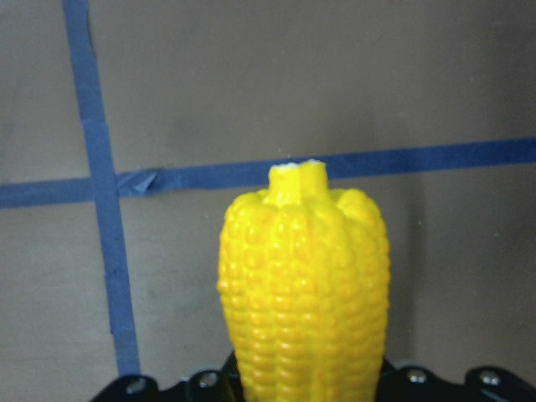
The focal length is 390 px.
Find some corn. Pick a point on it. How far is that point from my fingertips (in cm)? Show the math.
Where the fingertips would meet: pixel (298, 342), depth ~ 16.0 cm
Corn: pixel (304, 267), depth ~ 9.1 cm
Ahead = object depth - fingertip depth = 9.1 - 16.0 = -6.9 cm
Right of the fingertips ~ -0.4 cm
Down from the fingertips ~ -4.2 cm
Distance = sqrt(ahead**2 + right**2 + down**2) = sqrt((-6.9)**2 + (-0.4)**2 + (-4.2)**2) = 8.1 cm
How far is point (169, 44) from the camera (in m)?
0.15
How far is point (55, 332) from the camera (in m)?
0.17
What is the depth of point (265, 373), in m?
0.10
